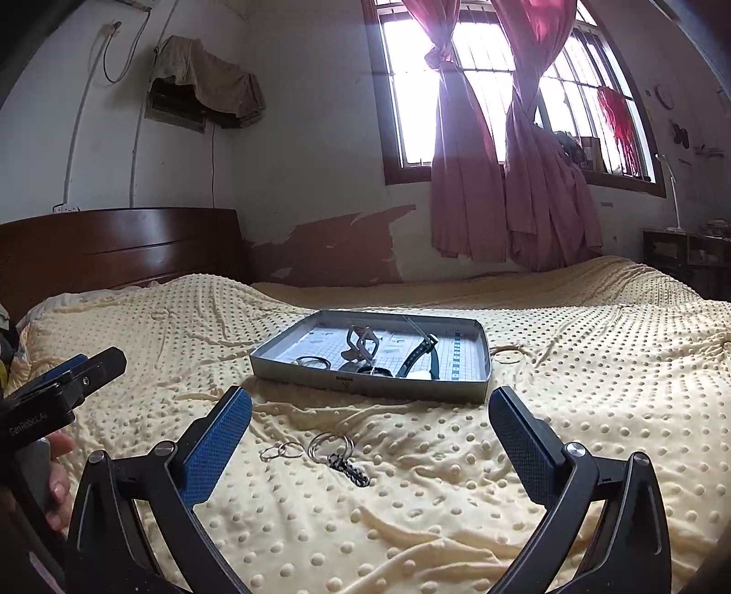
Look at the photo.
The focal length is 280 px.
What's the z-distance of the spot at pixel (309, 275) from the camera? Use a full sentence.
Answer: The spot at pixel (309, 275) has a depth from the camera of 57.8 inches.
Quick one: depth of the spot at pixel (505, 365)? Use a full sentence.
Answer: The spot at pixel (505, 365) appears at a camera distance of 15.3 inches.
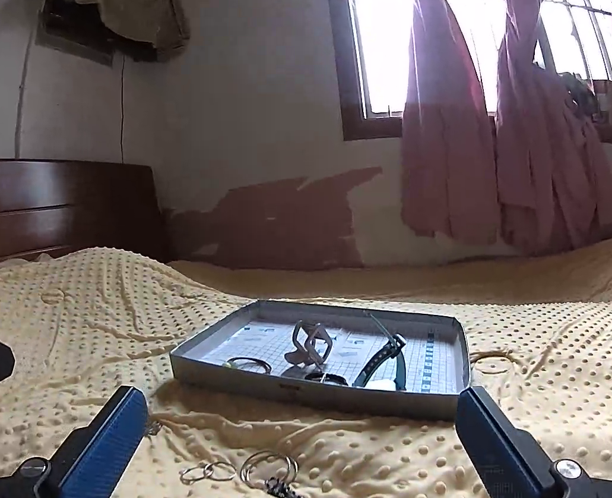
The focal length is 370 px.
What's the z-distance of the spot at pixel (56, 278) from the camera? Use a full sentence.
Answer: The spot at pixel (56, 278) has a depth from the camera of 25.2 inches.
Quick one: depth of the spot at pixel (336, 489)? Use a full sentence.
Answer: The spot at pixel (336, 489) appears at a camera distance of 9.1 inches.
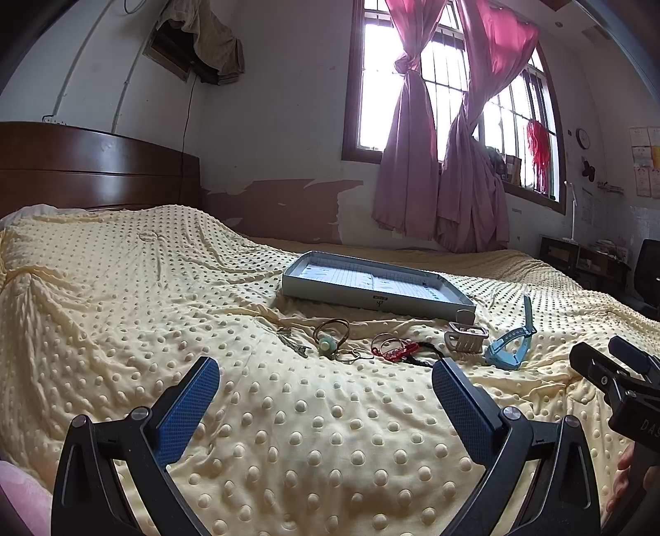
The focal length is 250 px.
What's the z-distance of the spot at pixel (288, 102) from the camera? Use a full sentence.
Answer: The spot at pixel (288, 102) has a depth from the camera of 46.9 inches.
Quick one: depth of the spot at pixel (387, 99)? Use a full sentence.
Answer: The spot at pixel (387, 99) appears at a camera distance of 47.4 inches.
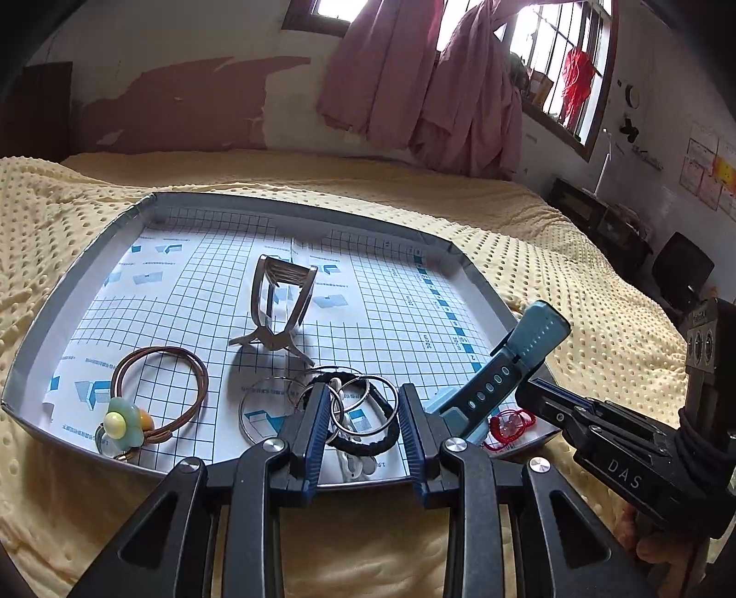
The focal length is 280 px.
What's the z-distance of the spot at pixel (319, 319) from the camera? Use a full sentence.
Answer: The spot at pixel (319, 319) has a depth from the camera of 7.7 inches.
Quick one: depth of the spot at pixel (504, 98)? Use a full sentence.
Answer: The spot at pixel (504, 98) appears at a camera distance of 31.8 inches.
